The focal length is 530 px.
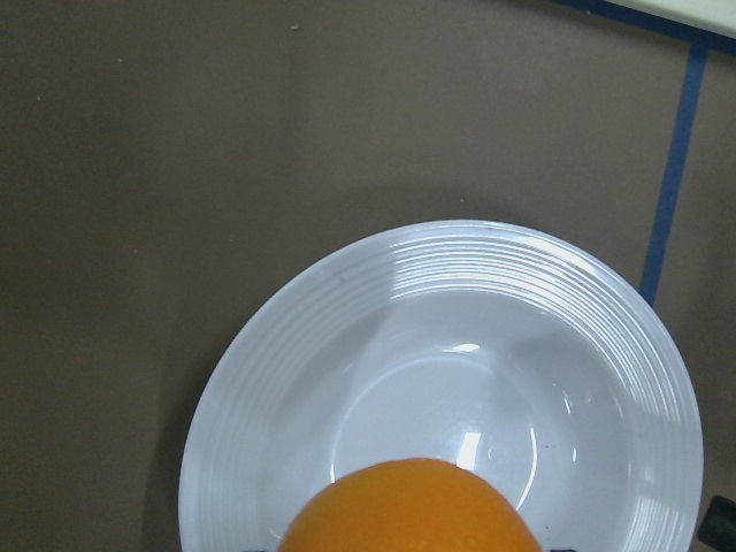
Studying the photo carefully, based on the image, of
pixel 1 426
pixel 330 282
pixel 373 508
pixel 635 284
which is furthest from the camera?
pixel 635 284

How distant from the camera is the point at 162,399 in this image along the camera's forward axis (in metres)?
0.235

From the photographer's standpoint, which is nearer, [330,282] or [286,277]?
[330,282]

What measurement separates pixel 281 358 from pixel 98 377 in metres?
0.087

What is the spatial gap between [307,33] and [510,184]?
11.4 cm

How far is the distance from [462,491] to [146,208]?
17.2 cm

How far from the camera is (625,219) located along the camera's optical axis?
261 millimetres

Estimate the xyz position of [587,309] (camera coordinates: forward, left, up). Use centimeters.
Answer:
(22.6, -9.3, -1.3)

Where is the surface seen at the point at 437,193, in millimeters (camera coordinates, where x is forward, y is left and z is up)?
(246, -32, 39)

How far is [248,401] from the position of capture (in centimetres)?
20.7

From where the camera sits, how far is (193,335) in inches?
9.26

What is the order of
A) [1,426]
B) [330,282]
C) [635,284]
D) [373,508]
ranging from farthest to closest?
[635,284] → [1,426] → [330,282] → [373,508]

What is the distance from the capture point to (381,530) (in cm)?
12.5

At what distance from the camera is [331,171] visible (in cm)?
23.9

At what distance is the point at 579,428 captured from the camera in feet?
0.810

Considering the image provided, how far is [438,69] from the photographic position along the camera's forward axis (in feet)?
0.794

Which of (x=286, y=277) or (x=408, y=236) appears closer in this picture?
(x=408, y=236)

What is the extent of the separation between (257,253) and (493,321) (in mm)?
108

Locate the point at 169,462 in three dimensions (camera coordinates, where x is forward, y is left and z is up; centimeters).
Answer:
(23.6, 8.8, -8.2)

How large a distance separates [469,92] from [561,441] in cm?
16.8

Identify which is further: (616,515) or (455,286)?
(616,515)

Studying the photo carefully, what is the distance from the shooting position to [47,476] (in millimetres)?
230

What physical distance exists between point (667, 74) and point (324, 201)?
17.8 centimetres
